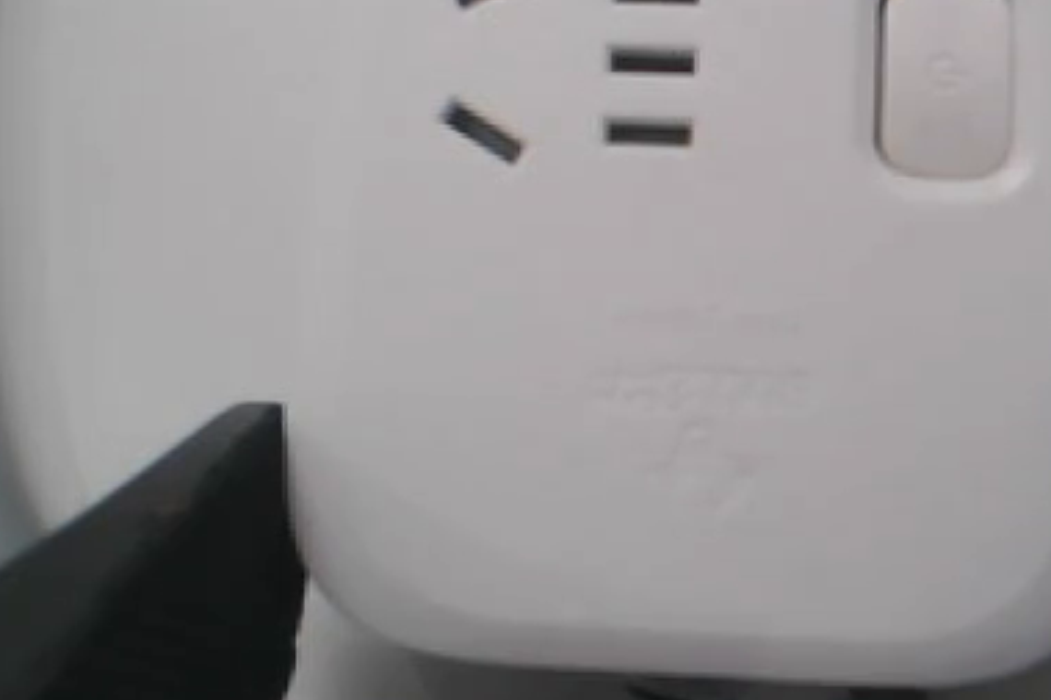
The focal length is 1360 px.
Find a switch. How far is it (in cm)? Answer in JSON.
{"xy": [950, 26], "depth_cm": 11.4}
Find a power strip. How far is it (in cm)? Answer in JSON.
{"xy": [714, 358], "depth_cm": 10.9}
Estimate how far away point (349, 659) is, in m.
0.135
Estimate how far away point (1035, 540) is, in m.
0.106
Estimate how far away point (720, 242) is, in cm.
11.1
